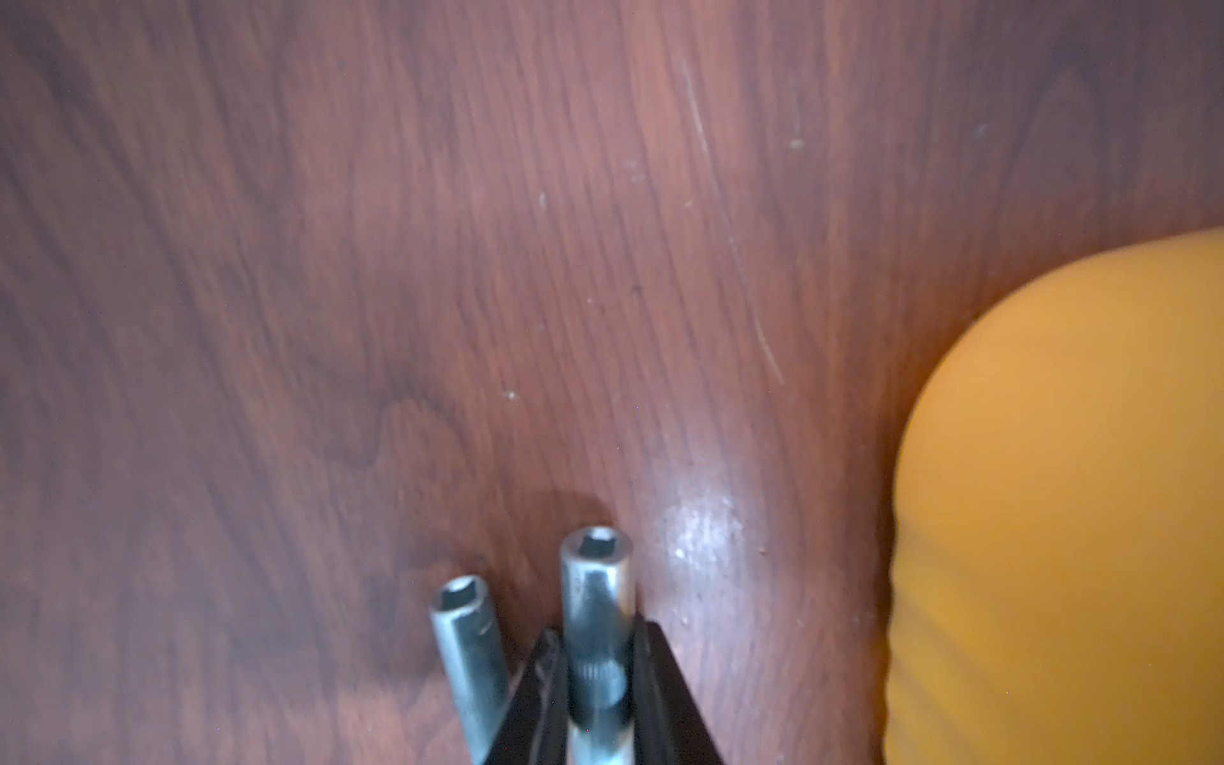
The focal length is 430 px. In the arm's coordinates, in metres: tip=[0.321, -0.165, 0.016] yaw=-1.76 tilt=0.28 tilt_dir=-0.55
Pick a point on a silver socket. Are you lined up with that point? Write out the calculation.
Silver socket: pixel (597, 579)
Where the gripper would land: (605, 630)
Error right in the image ≈ -0.003 m
Error up in the image ≈ 0.019 m
Image right, in the arm's axes = (cos(yaw), sin(yaw)) = (cos(-1.76), sin(-1.76)) = (-0.188, -0.982)
Image up, in the arm's axes = (-sin(yaw), cos(yaw)) = (0.982, -0.188)
Move = error right * image right + error up * image up = -0.003 * (-0.188, -0.982) + 0.019 * (0.982, -0.188) = (0.019, -0.001) m
Target = tip + move = (0.321, -0.165) + (0.019, -0.001) = (0.340, -0.166) m
Length of the move = sqrt(0.019^2 + (-0.001)^2) = 0.019 m
Lined up (within 0.02 m)? 0.019 < 0.02, so yes
